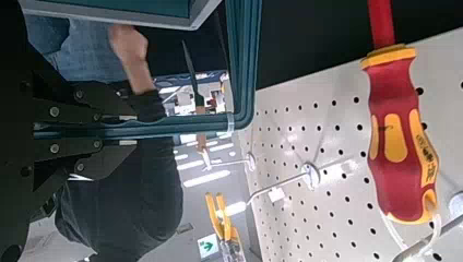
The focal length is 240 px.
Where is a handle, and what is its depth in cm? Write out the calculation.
Pixel: (402, 157)
Opposite edges: (379, 50), (416, 223)
Size in pixels = sqrt((416 - 379)**2 + (223 - 50)**2) = 177 px
True size ~ 9.6 cm
Distance from the camera = focal length * true size / size in pixels = 240 * 9.6 / 177 = 13.0 cm
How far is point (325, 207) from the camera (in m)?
0.317
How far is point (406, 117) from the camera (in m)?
0.124
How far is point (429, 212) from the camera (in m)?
0.126
